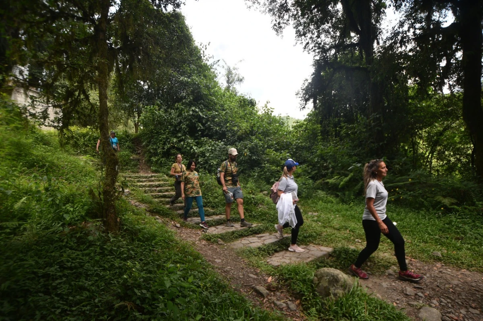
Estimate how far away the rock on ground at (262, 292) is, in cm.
396.4
